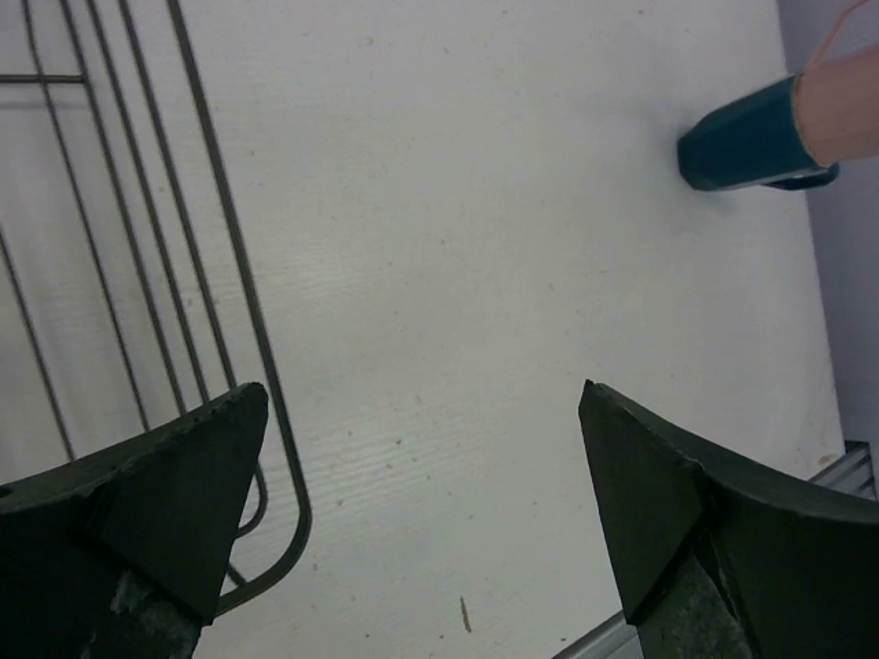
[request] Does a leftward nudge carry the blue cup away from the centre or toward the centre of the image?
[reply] Toward the centre
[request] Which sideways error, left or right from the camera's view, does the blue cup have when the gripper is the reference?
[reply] Right
